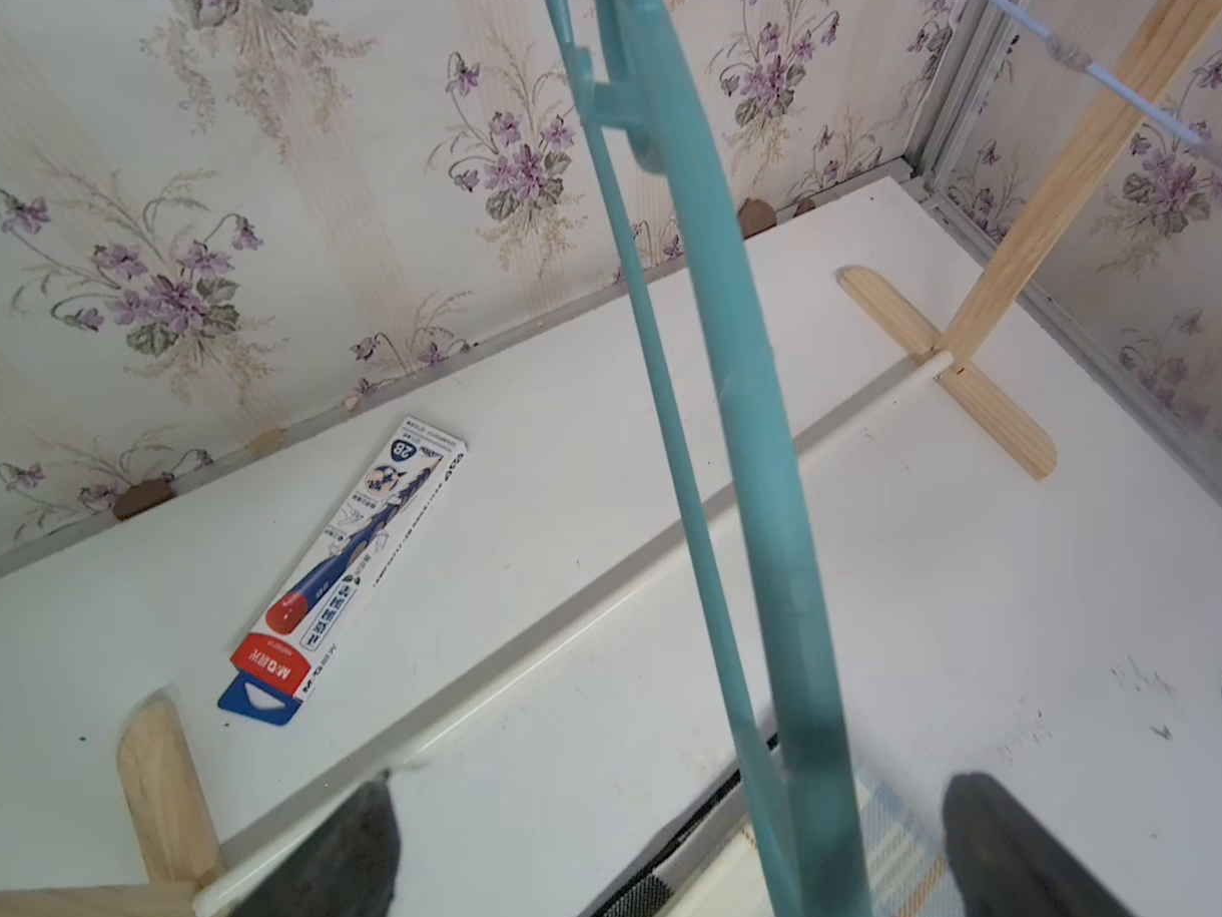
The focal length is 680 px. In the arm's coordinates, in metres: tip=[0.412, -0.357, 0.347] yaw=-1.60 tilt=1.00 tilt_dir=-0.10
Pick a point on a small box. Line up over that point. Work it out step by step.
Small box: at (281, 657)
Spot straight below the gripper: (613, 841)
Gap right in the image ≈ -0.204 m
Gap up in the image ≈ 0.089 m
Image right, in the arm's axes = (cos(yaw), sin(yaw)) = (cos(-1.60), sin(-1.60)) = (-0.029, -1.000)
Image up, in the arm's axes = (-sin(yaw), cos(yaw)) = (1.000, -0.029)
Move = gap right × image right + gap up × image up = -0.204 × (-0.029, -1.000) + 0.089 × (1.000, -0.029) = (0.095, 0.201) m
Target = tip + move = (0.412, -0.357) + (0.095, 0.201) = (0.507, -0.156) m
Length of the move = √(0.095² + 0.201²) = 0.222 m
Lined up before moving (within 0.02 m)? 0.222 ≥ 0.02, so no
